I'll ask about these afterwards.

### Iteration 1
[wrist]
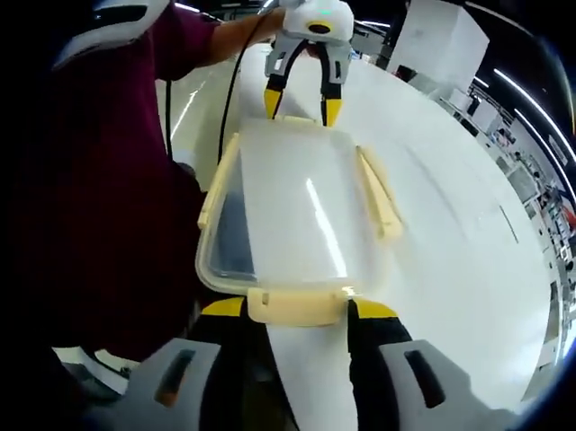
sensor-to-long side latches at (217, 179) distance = 151 millimetres.
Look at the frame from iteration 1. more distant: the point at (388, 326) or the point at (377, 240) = The point at (377, 240).

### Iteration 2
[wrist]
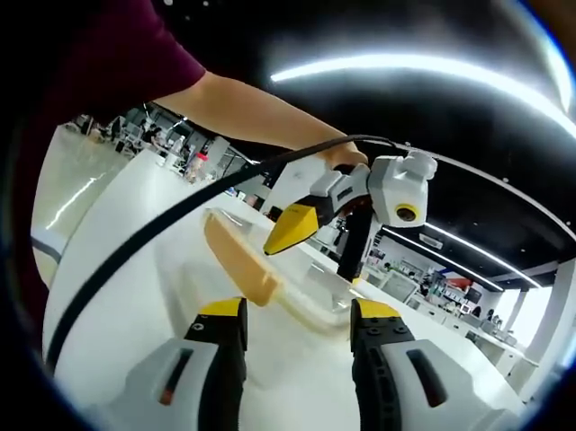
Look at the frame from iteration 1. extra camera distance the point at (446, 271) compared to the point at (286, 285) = 24 millimetres.

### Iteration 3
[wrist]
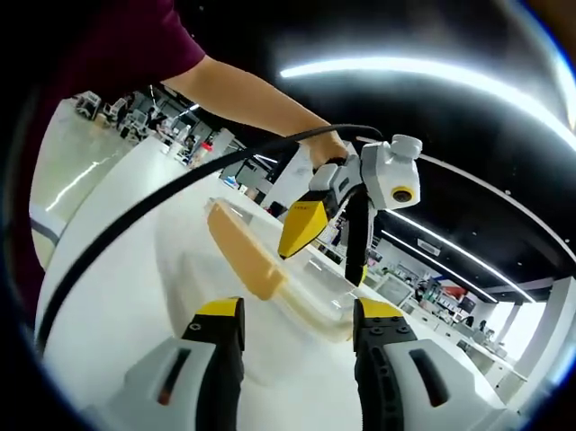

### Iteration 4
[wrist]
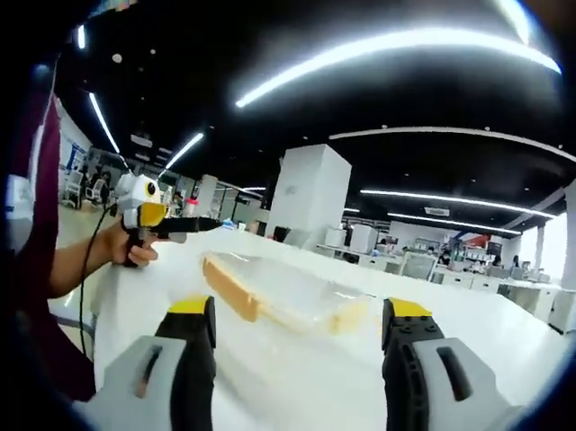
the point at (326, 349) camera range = 190 millimetres.
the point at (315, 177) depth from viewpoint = 3181 millimetres.
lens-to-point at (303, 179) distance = 3319 millimetres.
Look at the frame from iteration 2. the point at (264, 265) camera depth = 119 millimetres.
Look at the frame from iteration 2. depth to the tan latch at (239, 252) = 130 millimetres.
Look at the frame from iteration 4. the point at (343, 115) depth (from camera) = 2610 millimetres.
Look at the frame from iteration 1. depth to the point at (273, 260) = 135 millimetres.
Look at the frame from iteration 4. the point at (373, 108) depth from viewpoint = 2275 millimetres.
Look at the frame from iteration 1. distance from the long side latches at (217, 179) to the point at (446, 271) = 243 millimetres.
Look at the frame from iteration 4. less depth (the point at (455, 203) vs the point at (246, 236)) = The point at (246, 236).
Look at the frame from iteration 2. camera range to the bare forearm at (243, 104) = 201 millimetres.
